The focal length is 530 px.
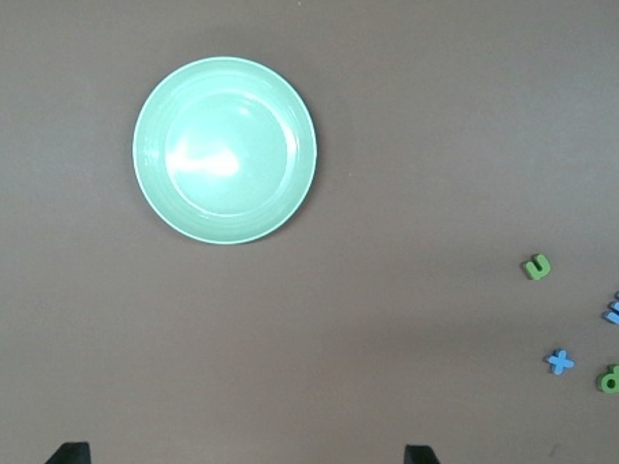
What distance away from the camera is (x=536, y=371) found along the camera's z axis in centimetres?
62.9

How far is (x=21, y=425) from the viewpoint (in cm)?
61.1

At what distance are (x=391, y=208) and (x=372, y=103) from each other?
118 mm

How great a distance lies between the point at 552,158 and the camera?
0.615m

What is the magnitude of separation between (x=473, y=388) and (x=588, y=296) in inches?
6.67

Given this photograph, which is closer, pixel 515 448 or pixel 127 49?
pixel 127 49

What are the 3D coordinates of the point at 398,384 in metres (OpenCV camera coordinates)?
(0.105, 0.181, 0.624)

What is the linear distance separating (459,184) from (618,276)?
215 mm

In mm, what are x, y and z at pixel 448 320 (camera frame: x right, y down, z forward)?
(162, 103, 622)

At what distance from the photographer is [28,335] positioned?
23.82 inches

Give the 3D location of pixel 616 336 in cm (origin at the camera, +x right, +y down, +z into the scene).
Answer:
(36.0, 12.3, 63.0)

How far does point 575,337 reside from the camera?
62.8 cm

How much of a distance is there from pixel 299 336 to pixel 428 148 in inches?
10.22

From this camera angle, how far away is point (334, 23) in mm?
598

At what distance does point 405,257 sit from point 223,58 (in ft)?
0.973

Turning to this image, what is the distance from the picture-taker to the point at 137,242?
60.4cm

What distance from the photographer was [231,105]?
1.952 ft

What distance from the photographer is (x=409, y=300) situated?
2.030 feet

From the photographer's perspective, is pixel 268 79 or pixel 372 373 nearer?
pixel 268 79

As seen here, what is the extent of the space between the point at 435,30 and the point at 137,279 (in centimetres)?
43.4
